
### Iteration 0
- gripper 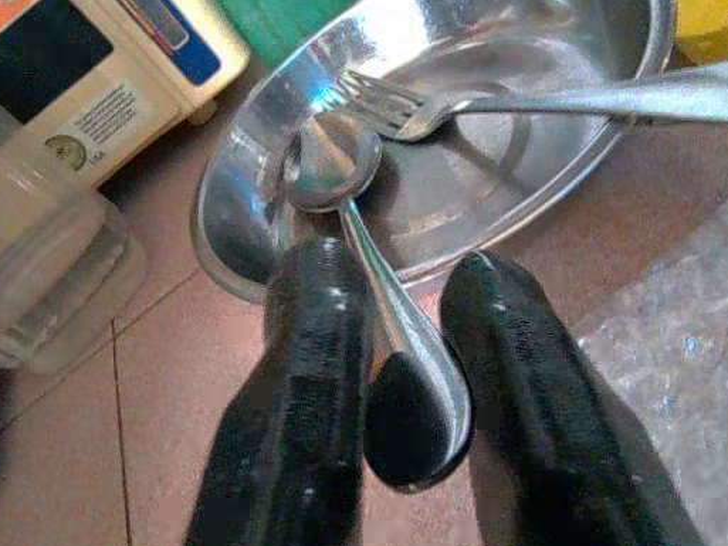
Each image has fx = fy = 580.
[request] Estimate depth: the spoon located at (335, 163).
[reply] about 211 millimetres
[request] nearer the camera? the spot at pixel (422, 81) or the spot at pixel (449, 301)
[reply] the spot at pixel (449, 301)
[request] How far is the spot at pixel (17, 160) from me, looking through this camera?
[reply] about 242 millimetres
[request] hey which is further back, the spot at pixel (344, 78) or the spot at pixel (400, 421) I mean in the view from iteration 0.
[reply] the spot at pixel (344, 78)
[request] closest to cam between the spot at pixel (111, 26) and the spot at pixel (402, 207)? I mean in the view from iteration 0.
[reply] the spot at pixel (402, 207)

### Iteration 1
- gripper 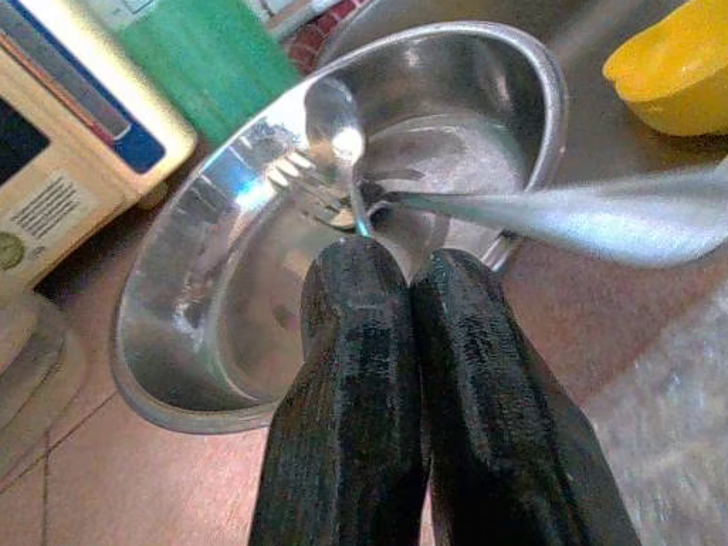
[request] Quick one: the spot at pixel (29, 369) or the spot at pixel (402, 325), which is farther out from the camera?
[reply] the spot at pixel (29, 369)
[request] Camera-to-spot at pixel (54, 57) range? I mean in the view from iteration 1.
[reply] about 238 millimetres
